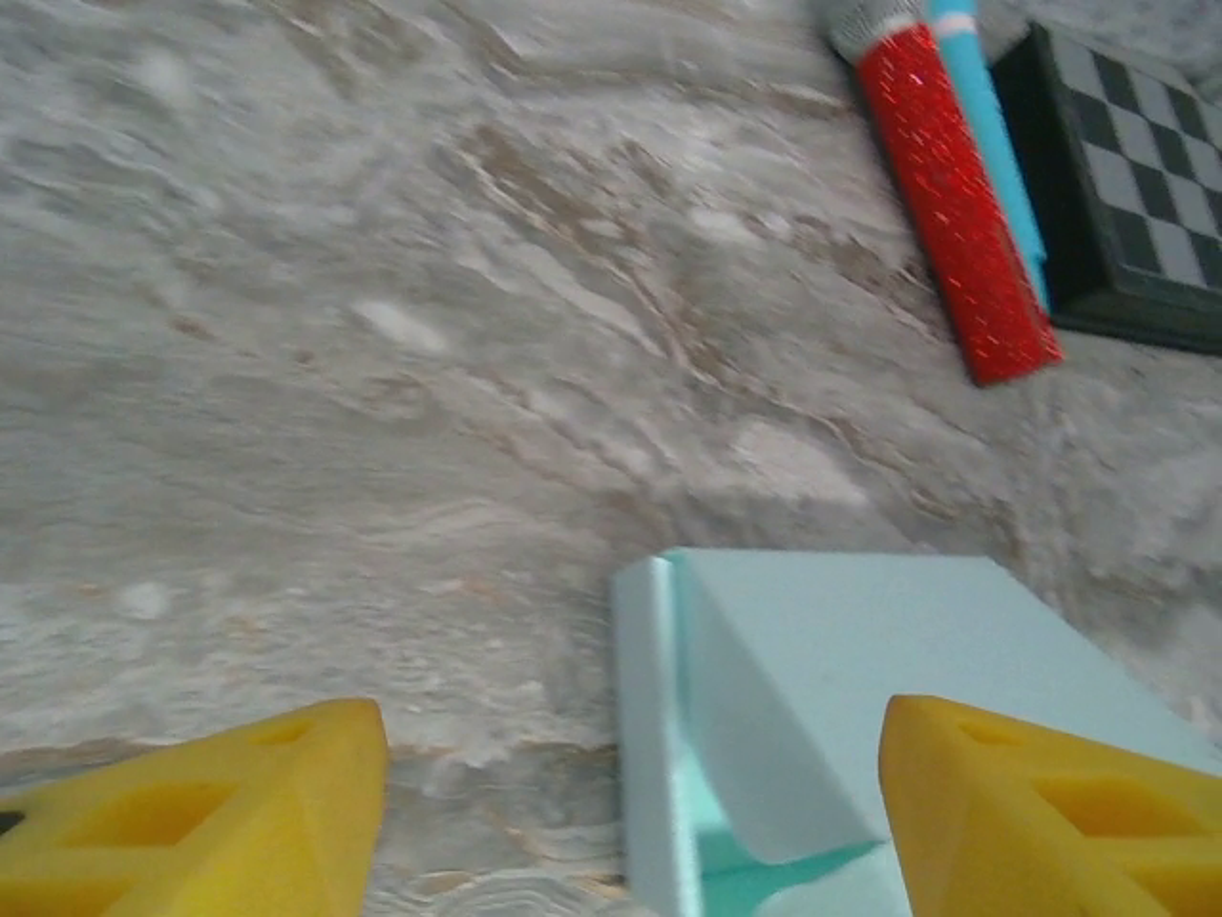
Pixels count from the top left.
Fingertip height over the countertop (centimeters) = 15
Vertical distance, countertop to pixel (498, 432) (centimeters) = 0
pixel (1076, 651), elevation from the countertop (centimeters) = 8
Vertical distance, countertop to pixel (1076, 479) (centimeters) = 0
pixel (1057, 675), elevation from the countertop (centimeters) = 9
